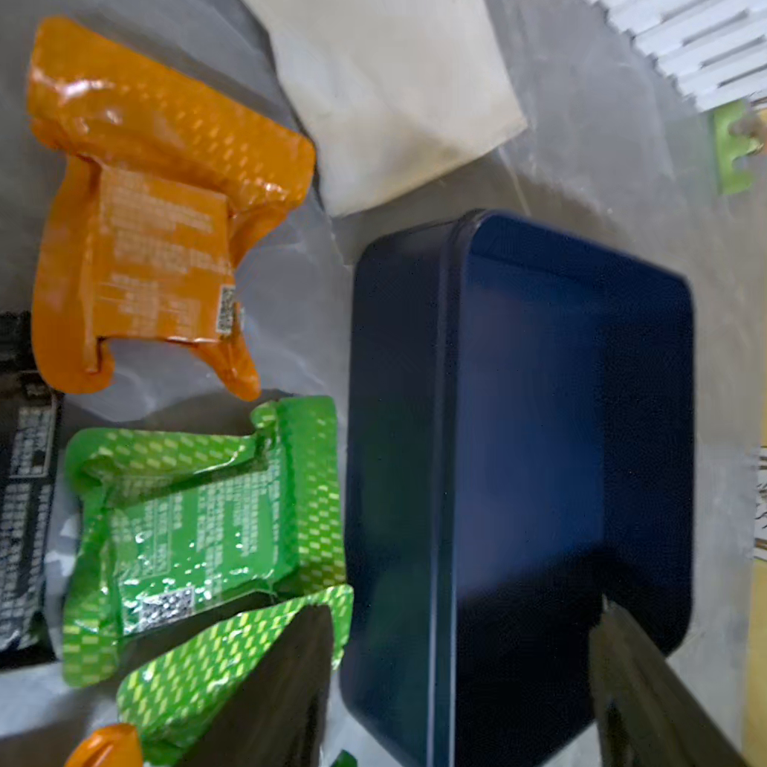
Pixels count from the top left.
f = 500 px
Which horizontal direction in the frame leads the navy storage box at [521, 457] to the green packet at [209, 513]?
A. left
B. right
A
Which horizontal direction in the frame leads the orange packet at [189, 175] to the navy storage box at [521, 457]?
A. left
B. right
B
In the photo, compared with the navy storage box at [521, 457], is the orange packet at [189, 175] down or up?
A. up
B. down
A
The orange packet at [189, 175] remains still. In the picture, must the green packet at [209, 513] travel down or up to get to it?
A. down
B. up
B
With respect to the camera, is the green packet at [209, 513] moved farther or closer when it's brought to the navy storage box at [521, 457]?
A. closer
B. farther
B
In comparison to the orange packet at [189, 175], how is the navy storage box at [521, 457] placed relative to the camera: closer or farther?
A. farther
B. closer
A
